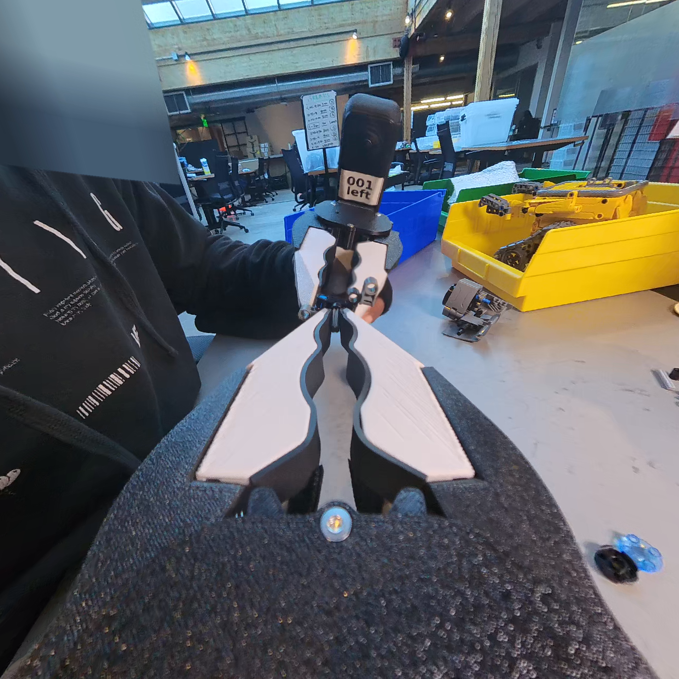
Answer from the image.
**Question:** Estimate the distance that separates the grey table seen at [533, 422] and the yellow bin seen at [551, 272].
**Answer:** The Euclidean distance from the grey table seen at [533, 422] to the yellow bin seen at [551, 272] measures 0.195 m.

**Question:** Estimate the distance that separates the tracked yellow model seen at [566, 205] and the grey-black module seen at [470, 312].
**Answer:** The Euclidean distance from the tracked yellow model seen at [566, 205] to the grey-black module seen at [470, 312] measures 0.181 m.

**Question:** Estimate the distance that separates the surface at [595, 152] and the surface at [530, 275].
**Answer:** The Euclidean distance from the surface at [595, 152] to the surface at [530, 275] measures 5.967 m.

**Question:** Estimate the distance that separates the surface at [189, 442] and the surface at [243, 447].
**Answer:** The Euclidean distance from the surface at [189, 442] to the surface at [243, 447] measures 0.014 m.

**Question:** Estimate the distance that separates the surface at [332, 100] and the surface at [418, 177].
**Answer:** The Euclidean distance from the surface at [332, 100] to the surface at [418, 177] measures 2.778 m.

**Question:** which one is more distant the grey table seen at [533, 422] or the yellow bin seen at [551, 272]
**Answer:** Of the grey table seen at [533, 422] and the yellow bin seen at [551, 272], the more remote from the camera is the yellow bin.

